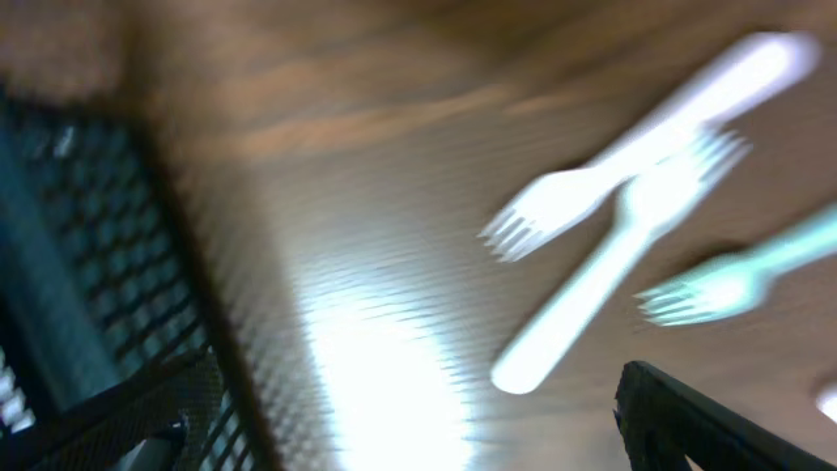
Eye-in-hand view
Could you work out how far sideways the hand has to go to line up with the white plastic fork near column 722, row 288? Round it. Say it as you would aloud.
Sixteen centimetres to the right
How do I get my jaws over to the white utensil near column 663, row 194? Need all three directions. Round it. Say it as you would aloud.
Twelve centimetres to the right, zero centimetres up and thirteen centimetres forward
left or right of the jaws: the handle near column 532, row 353
Right
